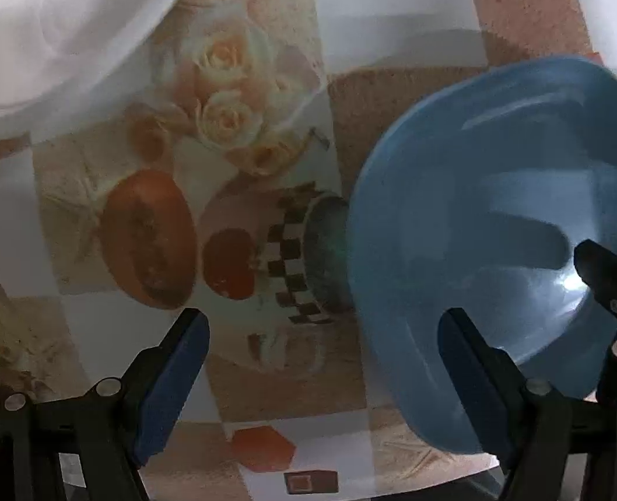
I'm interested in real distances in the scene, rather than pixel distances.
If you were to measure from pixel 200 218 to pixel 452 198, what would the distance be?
12.2 cm

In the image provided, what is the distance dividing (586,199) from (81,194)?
0.282m

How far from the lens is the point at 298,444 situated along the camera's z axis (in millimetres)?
201

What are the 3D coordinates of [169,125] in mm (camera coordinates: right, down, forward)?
(-67, -59, 155)

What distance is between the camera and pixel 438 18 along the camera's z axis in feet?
0.453

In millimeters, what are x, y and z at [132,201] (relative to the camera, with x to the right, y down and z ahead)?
(-88, -23, 162)

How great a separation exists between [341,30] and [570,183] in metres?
0.150

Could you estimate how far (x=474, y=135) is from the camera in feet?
0.504

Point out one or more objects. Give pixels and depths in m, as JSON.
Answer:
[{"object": "blue squarish plate", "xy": [507, 231], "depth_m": 0.166}]

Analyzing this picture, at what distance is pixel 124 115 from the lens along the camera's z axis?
0.151 metres

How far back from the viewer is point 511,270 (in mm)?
169

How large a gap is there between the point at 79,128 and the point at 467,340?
0.194 meters

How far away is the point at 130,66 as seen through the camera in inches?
5.68

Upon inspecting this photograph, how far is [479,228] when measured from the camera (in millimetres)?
165

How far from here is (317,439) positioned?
0.657 feet

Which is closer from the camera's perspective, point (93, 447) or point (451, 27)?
point (93, 447)

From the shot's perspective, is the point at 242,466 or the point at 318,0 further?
the point at 242,466

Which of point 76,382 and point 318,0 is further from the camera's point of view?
point 76,382
